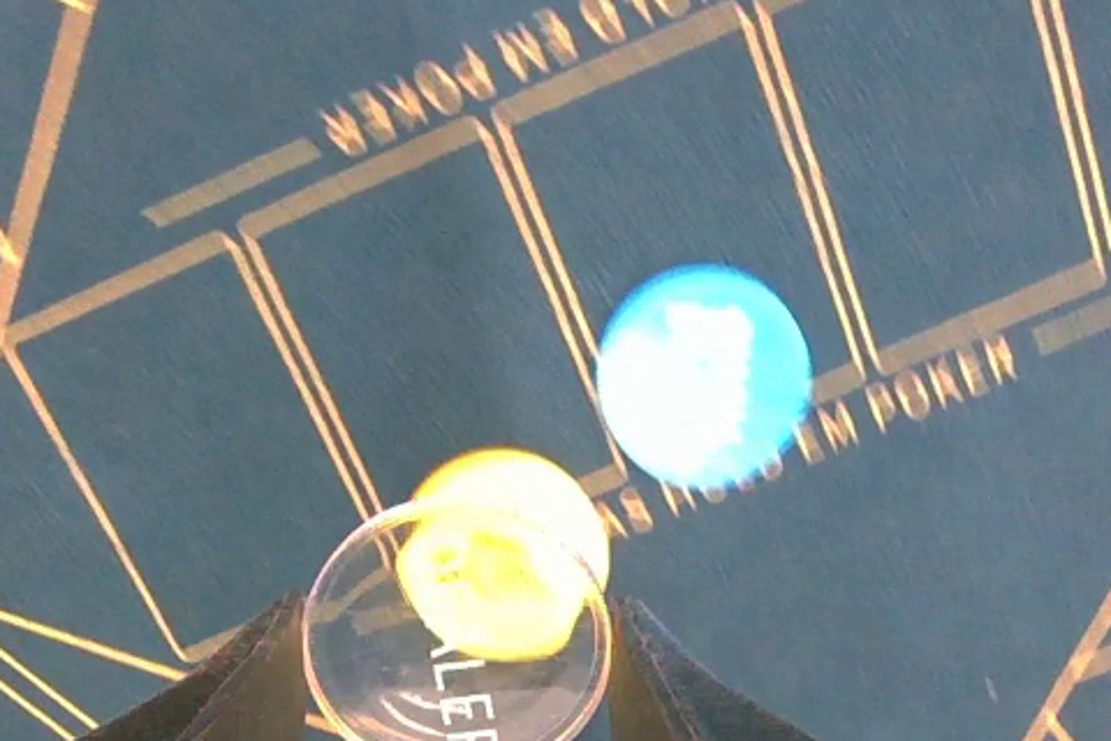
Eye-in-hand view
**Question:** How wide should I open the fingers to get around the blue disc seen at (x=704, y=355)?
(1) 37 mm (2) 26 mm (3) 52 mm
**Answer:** (3) 52 mm

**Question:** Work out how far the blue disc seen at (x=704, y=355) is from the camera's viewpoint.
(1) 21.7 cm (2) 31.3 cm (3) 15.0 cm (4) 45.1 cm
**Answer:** (1) 21.7 cm

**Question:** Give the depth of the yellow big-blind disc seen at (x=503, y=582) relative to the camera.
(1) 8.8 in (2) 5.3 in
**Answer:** (2) 5.3 in

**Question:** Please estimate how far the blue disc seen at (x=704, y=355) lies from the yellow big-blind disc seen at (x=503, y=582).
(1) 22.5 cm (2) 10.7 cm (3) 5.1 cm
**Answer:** (2) 10.7 cm

